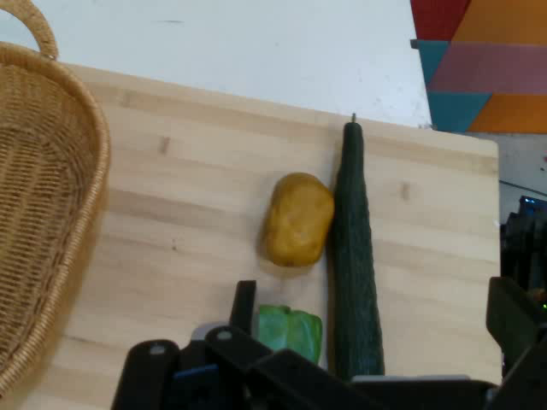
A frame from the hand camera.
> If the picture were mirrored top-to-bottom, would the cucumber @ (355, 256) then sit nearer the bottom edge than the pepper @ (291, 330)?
yes
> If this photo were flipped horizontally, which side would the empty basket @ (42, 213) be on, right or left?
right
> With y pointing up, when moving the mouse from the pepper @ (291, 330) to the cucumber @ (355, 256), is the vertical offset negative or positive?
positive
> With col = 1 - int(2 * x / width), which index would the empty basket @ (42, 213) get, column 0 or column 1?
column 1
